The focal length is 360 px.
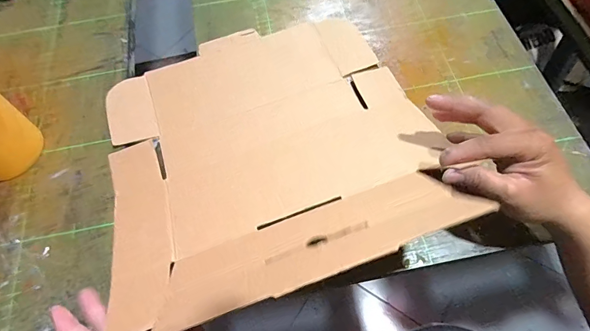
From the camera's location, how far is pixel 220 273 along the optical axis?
0.816 feet

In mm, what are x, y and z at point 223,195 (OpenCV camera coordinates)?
(-68, 29, 340)

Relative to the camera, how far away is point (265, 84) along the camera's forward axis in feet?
1.430

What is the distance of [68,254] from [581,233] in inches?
17.20

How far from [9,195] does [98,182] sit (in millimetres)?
87

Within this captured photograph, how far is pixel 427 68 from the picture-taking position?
0.423 metres

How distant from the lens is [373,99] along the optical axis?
0.402m

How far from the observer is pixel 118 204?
35.0 centimetres

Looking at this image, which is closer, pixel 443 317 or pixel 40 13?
pixel 40 13

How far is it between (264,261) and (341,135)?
173 mm

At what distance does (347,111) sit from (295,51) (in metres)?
0.117

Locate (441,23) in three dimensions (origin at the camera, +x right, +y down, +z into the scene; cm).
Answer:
(18.7, -18.1, 45.9)

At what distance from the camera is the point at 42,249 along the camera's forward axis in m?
0.338

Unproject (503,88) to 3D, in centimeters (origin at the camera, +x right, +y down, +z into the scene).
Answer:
(24.0, -8.8, 40.7)

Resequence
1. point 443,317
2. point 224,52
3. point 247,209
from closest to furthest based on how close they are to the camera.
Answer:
point 247,209
point 224,52
point 443,317

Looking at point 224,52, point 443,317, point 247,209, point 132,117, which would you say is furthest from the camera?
point 443,317

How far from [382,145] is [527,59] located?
0.228 metres

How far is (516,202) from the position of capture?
0.873 feet

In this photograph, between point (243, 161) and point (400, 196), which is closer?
point (400, 196)

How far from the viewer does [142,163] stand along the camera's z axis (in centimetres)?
37.8

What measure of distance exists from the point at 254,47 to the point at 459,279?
0.916 metres

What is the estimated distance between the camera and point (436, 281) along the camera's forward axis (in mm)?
1057
